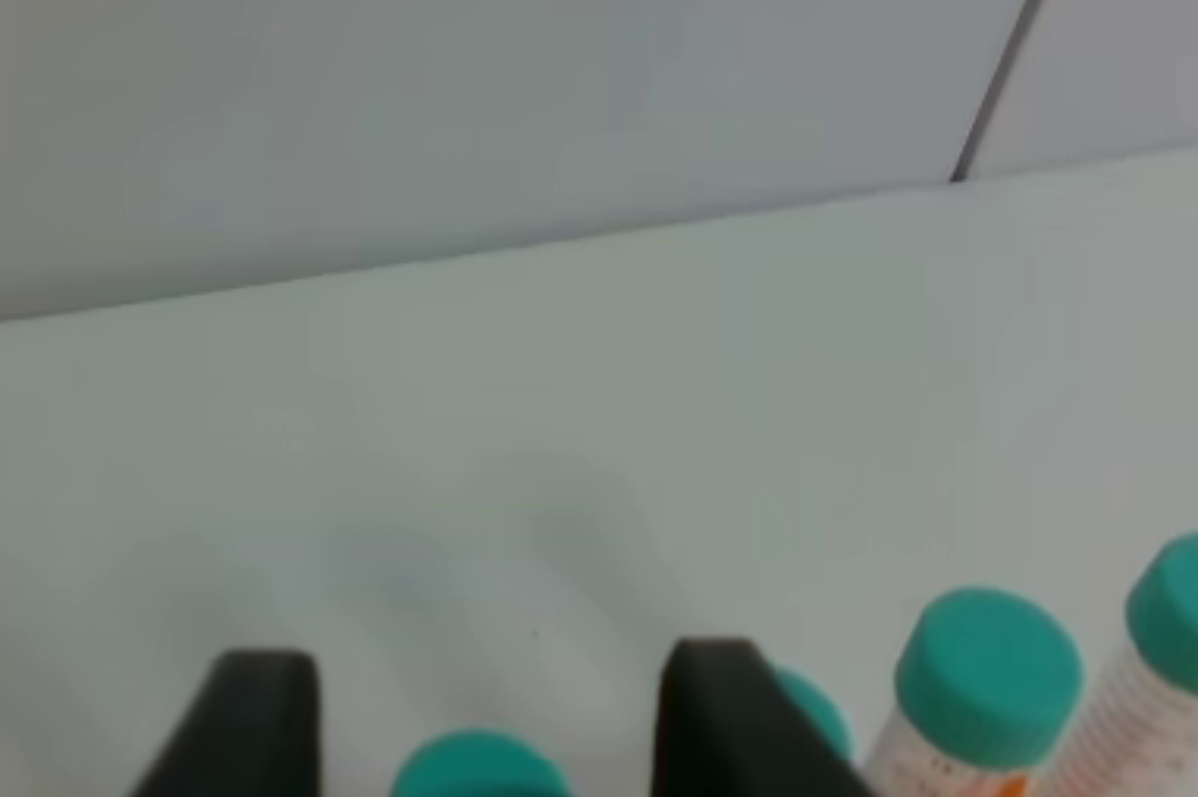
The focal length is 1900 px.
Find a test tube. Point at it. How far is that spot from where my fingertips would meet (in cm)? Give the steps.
Where the fingertips would meet: at (493, 781), depth ≈ 12.4 cm
Test tube: at (992, 676), depth ≈ 24.4 cm
Forward = object depth − fingertip depth = 24.4 − 12.4 = 12.0 cm
Right of the fingertips ≈ 6.7 cm
Down from the fingertips ≈ 1.6 cm
Distance = √(forward² + right² + down²) = √(12.0² + 6.7² + 1.6²) = 13.8 cm
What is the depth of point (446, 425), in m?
0.445
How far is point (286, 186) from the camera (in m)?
0.460
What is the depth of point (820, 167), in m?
0.521
